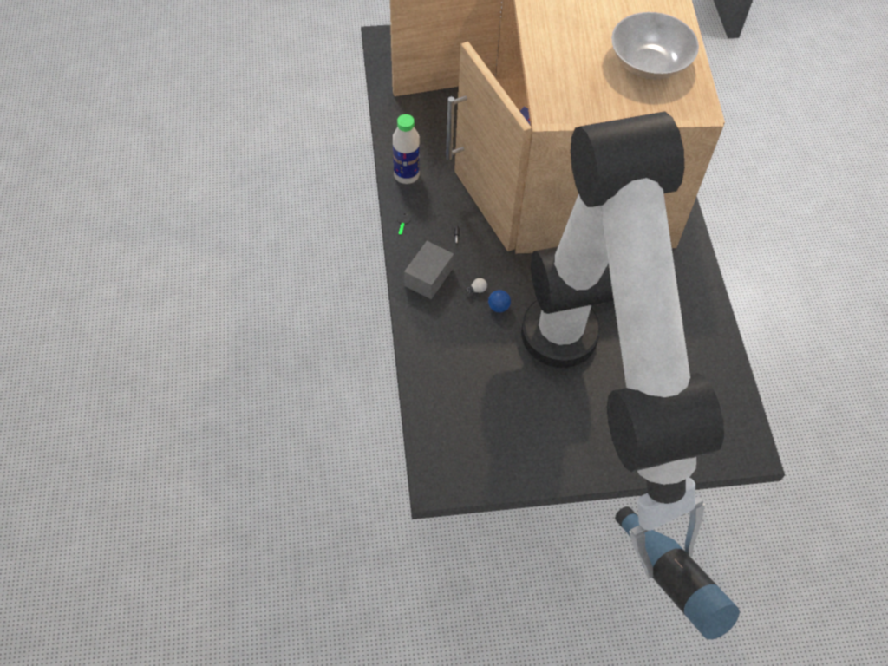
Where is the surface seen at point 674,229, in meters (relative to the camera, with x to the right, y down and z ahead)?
(0.419, -0.189, 1.762)

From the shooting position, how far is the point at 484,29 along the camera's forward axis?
1895 millimetres

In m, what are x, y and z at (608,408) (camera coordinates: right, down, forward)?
(0.211, 0.096, 1.244)

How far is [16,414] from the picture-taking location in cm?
235.3

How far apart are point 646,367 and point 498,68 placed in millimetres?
999

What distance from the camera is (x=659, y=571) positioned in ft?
4.413

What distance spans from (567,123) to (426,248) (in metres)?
0.361

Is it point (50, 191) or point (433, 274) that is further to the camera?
point (50, 191)

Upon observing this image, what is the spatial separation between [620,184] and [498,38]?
852 millimetres

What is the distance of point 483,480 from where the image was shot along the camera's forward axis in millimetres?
1567

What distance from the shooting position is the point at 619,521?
144.6 centimetres

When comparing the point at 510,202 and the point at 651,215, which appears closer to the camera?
the point at 651,215

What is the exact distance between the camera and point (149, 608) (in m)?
2.121

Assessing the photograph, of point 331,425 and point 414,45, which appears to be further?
point 331,425

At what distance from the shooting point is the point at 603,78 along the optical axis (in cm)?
157.9

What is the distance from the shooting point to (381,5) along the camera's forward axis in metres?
3.117

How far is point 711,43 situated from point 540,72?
1701 mm

